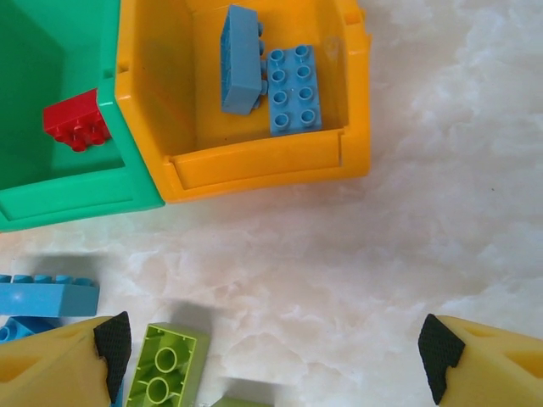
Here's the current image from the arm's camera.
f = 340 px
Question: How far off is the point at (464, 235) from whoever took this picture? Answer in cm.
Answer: 18.8 cm

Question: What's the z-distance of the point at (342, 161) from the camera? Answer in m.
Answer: 0.177 m

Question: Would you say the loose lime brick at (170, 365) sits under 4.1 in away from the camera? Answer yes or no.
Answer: no

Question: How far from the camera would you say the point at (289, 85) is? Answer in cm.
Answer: 21.2 cm

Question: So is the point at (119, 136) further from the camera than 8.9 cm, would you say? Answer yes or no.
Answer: yes

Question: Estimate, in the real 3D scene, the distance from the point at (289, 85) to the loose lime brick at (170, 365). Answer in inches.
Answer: 7.2 in

